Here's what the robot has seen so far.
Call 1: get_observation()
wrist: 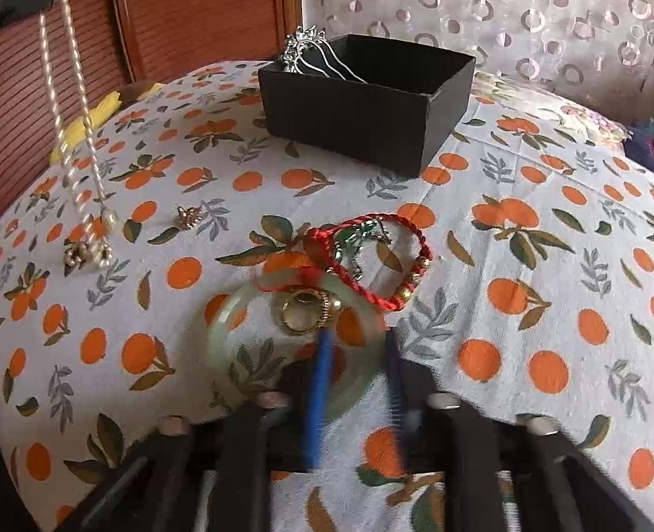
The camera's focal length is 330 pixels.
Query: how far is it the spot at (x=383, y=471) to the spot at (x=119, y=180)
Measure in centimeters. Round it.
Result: 27 cm
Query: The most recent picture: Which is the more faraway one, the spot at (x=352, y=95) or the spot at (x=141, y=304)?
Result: The spot at (x=352, y=95)
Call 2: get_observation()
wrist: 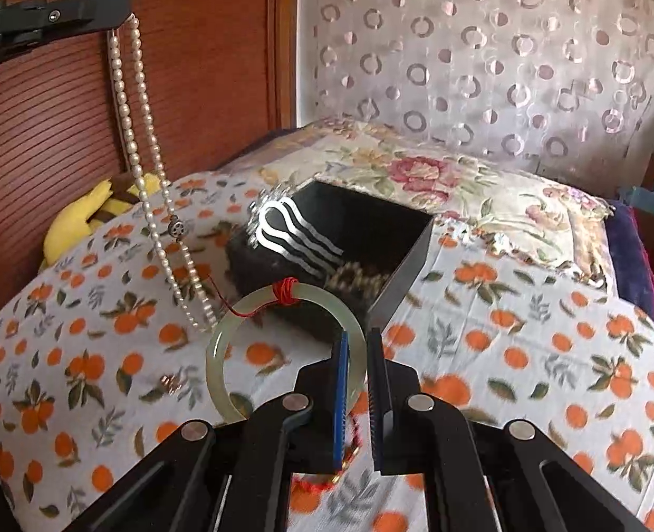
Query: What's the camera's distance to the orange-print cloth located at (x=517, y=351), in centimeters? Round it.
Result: 22 cm
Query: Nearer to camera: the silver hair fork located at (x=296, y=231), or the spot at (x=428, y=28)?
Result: The silver hair fork located at (x=296, y=231)
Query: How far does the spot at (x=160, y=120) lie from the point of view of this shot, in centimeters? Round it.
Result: 85 cm
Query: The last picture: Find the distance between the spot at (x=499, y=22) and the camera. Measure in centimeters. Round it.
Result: 126 cm
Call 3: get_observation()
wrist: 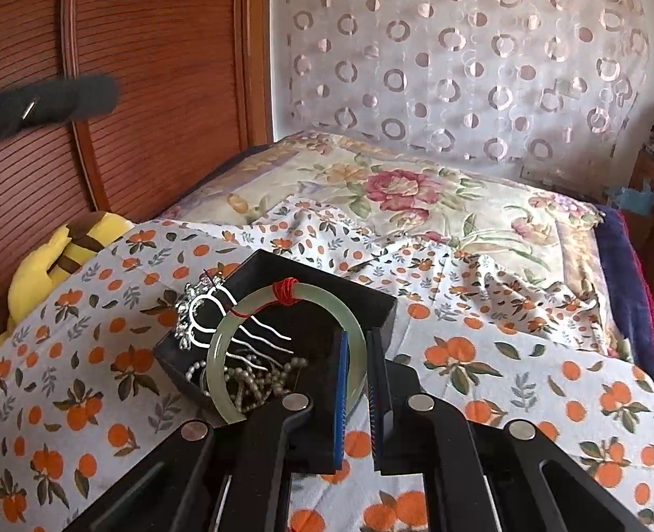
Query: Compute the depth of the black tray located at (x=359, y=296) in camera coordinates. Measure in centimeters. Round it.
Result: 24 cm
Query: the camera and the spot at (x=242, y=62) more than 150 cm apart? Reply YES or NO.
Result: NO
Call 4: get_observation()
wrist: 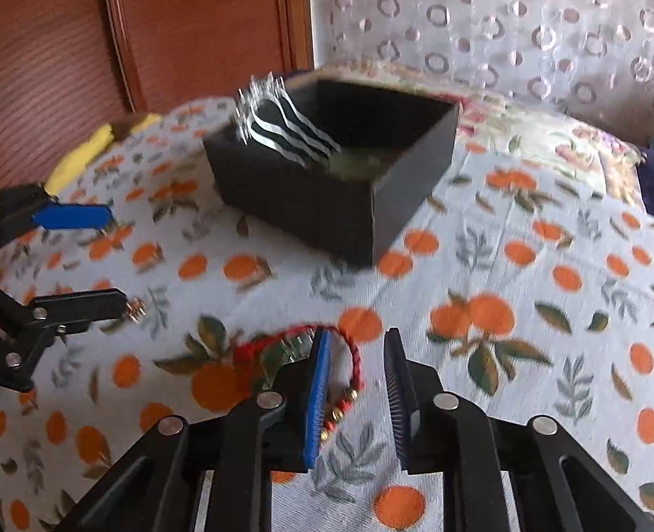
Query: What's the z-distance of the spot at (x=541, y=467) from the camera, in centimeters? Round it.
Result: 5 cm
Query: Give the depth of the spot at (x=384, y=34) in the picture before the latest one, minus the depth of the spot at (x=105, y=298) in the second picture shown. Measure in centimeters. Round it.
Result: 128 cm
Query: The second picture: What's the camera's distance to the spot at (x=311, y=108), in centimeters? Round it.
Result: 221 cm
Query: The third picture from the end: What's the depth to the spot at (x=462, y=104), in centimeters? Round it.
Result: 170 cm
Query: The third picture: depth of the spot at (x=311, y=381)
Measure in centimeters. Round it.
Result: 9 cm
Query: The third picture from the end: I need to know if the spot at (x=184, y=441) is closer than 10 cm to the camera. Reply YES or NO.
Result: YES
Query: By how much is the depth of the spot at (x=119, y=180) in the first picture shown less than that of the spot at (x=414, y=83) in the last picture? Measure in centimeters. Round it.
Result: 88 cm
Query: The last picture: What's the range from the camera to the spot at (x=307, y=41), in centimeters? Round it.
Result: 190 cm
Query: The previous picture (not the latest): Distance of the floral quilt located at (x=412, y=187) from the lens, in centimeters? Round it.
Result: 107 cm
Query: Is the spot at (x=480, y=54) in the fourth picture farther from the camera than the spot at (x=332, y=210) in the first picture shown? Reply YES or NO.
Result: YES
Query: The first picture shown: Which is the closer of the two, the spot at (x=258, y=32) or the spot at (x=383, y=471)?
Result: The spot at (x=383, y=471)
